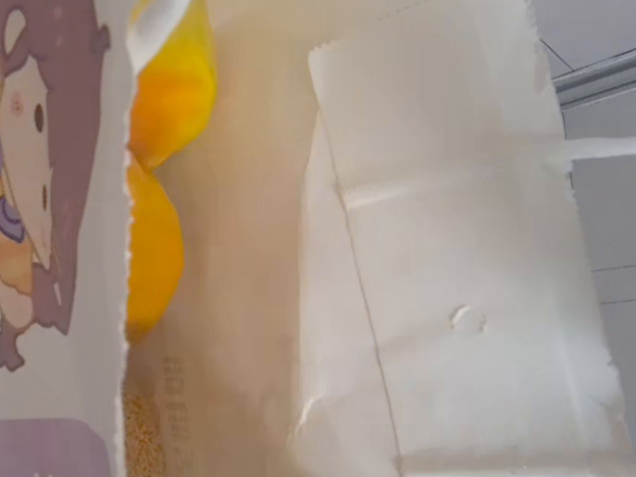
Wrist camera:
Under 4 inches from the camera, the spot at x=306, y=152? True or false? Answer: False.
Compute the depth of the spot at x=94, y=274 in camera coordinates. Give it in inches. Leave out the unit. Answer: 3.6
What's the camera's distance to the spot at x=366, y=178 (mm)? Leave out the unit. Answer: 222
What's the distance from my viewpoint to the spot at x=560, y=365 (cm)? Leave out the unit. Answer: 19.8
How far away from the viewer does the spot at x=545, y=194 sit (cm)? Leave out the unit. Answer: 20.1
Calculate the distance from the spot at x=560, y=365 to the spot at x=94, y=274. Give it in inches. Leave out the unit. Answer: 5.8
